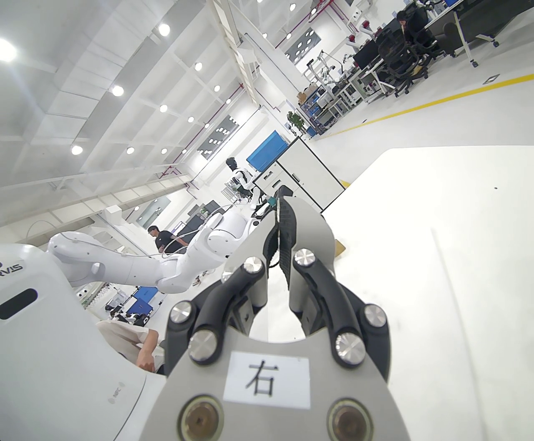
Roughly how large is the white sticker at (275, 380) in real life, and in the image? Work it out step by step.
Real size ~ 2.2 cm
Edges: (226, 376), (309, 384)
Size in pixels = sqrt((309 - 226)**2 + (384 - 376)**2) = 83 px
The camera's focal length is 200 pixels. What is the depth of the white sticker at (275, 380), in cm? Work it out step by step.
Distance = focal length * real size / size in pixels = 200 * 2.2 / 83 = 5.3 cm
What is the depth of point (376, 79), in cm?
363.5
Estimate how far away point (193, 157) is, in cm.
582.0
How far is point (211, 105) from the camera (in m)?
5.621
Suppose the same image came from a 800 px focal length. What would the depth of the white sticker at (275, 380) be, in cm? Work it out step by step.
Distance = focal length * real size / size in pixels = 800 * 2.2 / 83 = 21.2 cm
